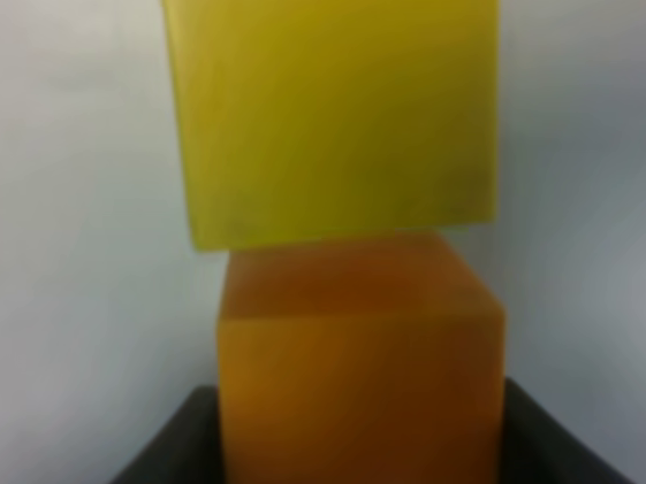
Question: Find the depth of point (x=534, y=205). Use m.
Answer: Approx. 0.127 m

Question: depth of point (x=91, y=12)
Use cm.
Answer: Approx. 11.2 cm

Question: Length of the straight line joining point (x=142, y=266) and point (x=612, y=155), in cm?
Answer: Approx. 8.5 cm

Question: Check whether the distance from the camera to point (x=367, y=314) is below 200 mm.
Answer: Yes

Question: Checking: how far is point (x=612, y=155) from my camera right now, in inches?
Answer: Approx. 5.0 in

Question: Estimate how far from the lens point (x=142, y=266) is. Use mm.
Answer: Approx. 121 mm

